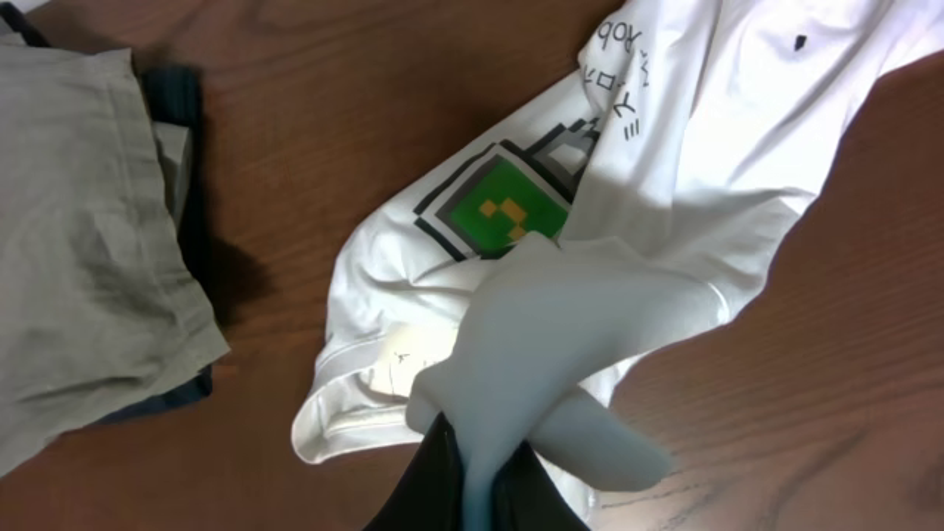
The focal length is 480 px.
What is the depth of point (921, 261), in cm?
28.8
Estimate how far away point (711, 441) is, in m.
0.294
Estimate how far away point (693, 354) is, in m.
0.301
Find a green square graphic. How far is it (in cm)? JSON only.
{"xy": [506, 208], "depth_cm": 30.0}
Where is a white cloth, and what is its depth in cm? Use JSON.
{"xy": [693, 124], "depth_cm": 28.7}
